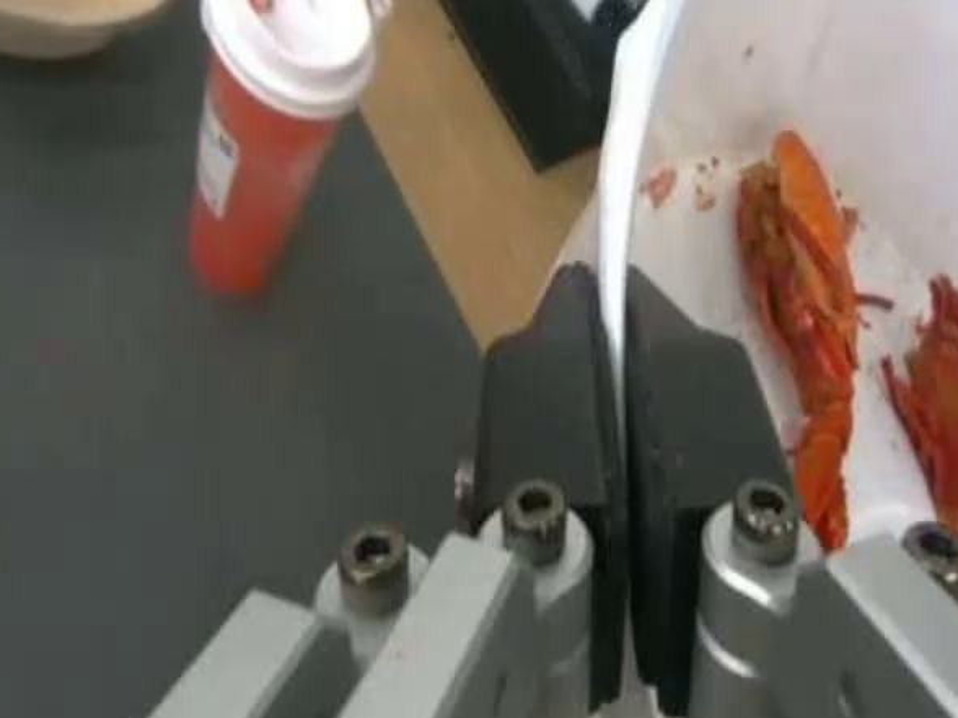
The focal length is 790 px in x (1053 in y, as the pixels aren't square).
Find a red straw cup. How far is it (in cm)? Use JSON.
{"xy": [290, 67], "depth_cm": 39.9}
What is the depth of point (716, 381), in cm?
10.8
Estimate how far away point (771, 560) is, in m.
0.085
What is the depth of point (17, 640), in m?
0.407
